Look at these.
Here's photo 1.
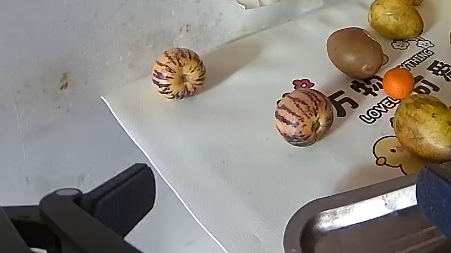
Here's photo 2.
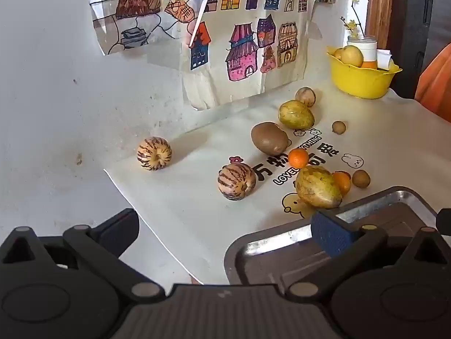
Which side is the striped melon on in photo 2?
left
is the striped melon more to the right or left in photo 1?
right
